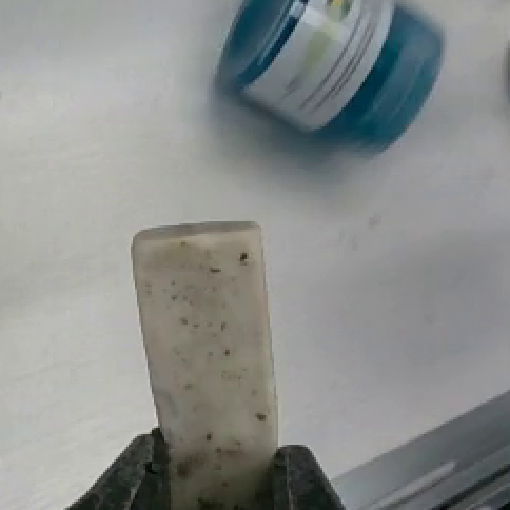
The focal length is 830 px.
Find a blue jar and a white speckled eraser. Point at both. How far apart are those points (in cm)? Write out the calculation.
Blue jar: pixel (340, 60), depth: about 31.9 cm
White speckled eraser: pixel (199, 275), depth: about 13.1 cm
Gap across the image: about 11.2 cm
Depth gap = 31.9 - 13.1 = 18.8 cm
Straight-line distance = sqrt(gap across the image^2 + depth gap^2) = sqrt(11.2^2 + 18.8^2) = 21.9 cm
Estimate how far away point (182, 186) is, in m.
0.35
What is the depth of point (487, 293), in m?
0.43
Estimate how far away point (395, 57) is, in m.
0.33
